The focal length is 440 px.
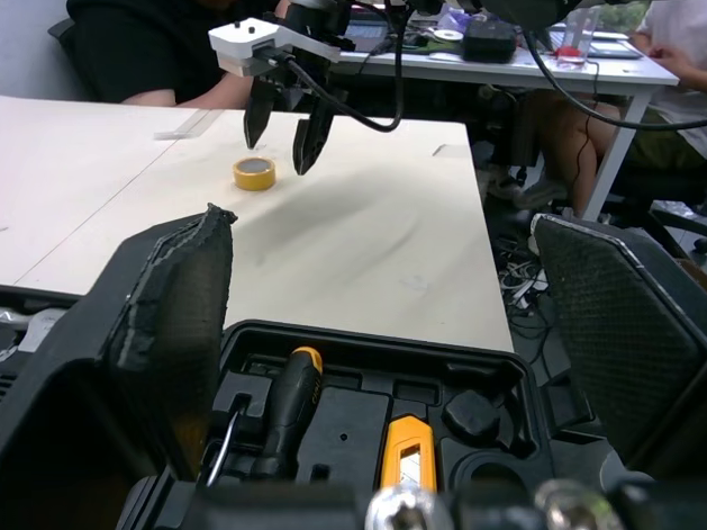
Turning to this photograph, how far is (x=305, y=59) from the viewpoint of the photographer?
0.35 m

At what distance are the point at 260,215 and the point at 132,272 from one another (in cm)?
37.8

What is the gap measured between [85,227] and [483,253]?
0.37m

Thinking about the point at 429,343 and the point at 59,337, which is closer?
the point at 59,337

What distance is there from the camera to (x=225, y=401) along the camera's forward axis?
0.24 m

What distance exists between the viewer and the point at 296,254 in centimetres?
38.6

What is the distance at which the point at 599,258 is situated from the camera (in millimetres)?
76

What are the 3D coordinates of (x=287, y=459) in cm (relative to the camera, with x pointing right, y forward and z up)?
(-3.2, 21.1, -9.4)

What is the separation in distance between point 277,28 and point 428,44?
3.093 feet

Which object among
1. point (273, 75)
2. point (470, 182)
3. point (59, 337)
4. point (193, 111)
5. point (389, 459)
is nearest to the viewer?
point (59, 337)

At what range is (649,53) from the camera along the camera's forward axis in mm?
1196

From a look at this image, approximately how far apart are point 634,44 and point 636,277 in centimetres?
158.2

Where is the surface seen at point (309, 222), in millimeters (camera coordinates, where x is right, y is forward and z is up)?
(-42, 427, 41)

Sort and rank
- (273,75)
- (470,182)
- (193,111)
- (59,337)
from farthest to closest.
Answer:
1. (193,111)
2. (470,182)
3. (273,75)
4. (59,337)

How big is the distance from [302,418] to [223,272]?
0.519 feet

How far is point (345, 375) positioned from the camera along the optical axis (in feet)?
0.87

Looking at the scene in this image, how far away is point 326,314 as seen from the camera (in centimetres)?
32.9

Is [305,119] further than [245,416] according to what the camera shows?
Yes

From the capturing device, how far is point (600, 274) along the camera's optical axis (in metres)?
0.07

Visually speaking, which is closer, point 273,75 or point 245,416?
point 245,416

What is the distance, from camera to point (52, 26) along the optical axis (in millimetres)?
782

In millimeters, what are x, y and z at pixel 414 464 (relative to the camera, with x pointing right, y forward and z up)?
(30, 215, -98)

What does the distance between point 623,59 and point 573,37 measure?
152 millimetres
